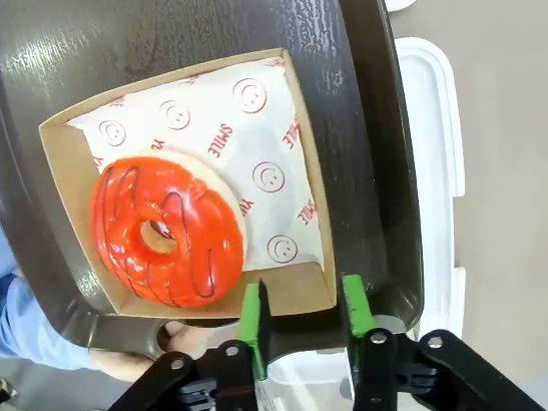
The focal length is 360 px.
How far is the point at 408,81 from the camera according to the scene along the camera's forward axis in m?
0.36

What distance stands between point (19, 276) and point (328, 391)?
1.611 feet

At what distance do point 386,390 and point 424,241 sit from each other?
1.249ft

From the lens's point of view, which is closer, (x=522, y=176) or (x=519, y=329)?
(x=522, y=176)

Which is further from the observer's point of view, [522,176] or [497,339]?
[497,339]

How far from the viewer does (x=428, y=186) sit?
39.8 centimetres

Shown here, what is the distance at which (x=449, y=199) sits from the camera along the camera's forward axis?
0.38 metres

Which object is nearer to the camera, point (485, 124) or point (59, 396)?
point (485, 124)

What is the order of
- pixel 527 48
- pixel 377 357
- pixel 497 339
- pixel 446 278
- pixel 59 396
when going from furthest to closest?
pixel 59 396
pixel 497 339
pixel 446 278
pixel 527 48
pixel 377 357

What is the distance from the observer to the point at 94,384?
7.345 ft

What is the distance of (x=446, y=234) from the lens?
1.341 feet

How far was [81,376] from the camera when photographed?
2.23 metres

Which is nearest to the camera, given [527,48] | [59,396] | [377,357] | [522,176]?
[377,357]

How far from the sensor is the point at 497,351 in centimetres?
48.2

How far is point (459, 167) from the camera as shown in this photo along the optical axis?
364mm

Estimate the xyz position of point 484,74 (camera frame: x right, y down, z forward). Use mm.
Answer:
(238, -146, 344)

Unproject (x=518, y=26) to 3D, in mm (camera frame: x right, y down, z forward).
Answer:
(282, -203, 314)

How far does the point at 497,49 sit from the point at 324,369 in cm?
49.2

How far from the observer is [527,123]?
354mm

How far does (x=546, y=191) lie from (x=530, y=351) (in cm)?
29.5

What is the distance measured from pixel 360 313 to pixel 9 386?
4.33 meters

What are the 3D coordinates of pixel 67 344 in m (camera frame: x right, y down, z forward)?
(-0.219, 0.149, 0.325)

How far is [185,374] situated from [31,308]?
1.225ft
